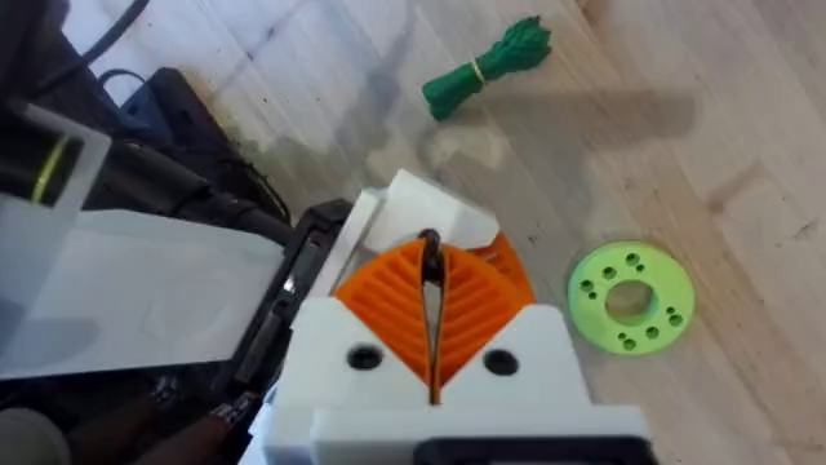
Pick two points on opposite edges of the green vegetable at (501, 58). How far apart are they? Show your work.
Real size ≈ 9.7 cm
Endpoints: (428, 103), (548, 30)
Size in pixels = √((548 − 428)² + (103 − 30)²) = 140 px
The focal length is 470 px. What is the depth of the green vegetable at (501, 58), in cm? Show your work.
Depth = focal length × real size ÷ size in pixels = 470 × 9.7 ÷ 140 = 32.6 cm
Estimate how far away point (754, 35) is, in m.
0.320
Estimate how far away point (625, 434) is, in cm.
9.1
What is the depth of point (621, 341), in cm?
36.9
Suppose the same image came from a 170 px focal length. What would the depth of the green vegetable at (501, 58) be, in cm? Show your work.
Depth = focal length × real size ÷ size in pixels = 170 × 9.7 ÷ 140 = 11.8 cm
